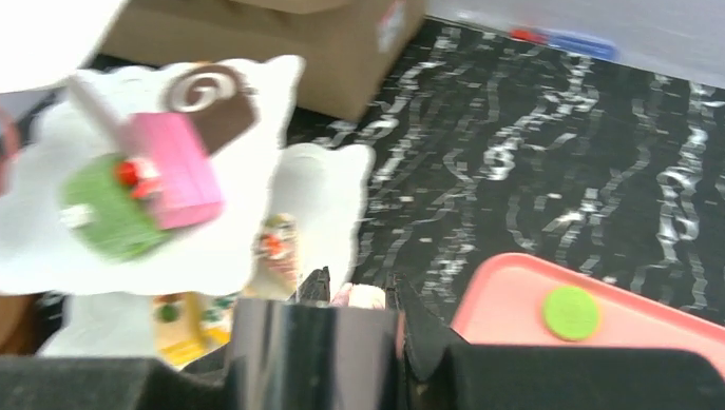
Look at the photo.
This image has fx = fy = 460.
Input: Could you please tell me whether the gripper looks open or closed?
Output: It looks closed or nearly closed
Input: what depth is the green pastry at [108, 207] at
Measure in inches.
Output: around 9.9 inches
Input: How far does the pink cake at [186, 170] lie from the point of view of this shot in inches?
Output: around 10.7 inches
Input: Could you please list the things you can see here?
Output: Gripper, white scalloped dishes, cake-like items, small packages, cardboard box, pink tray, green disc, blue and red object
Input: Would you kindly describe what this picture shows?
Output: A gripper reaches over a black marbled surface holding a pink tray, a cardboard box and white scalloped dishes, one of which carries colourful cake-like items.
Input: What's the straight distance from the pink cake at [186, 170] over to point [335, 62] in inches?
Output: around 7.9 inches
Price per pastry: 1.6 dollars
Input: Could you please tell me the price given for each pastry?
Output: 1.6 dollars
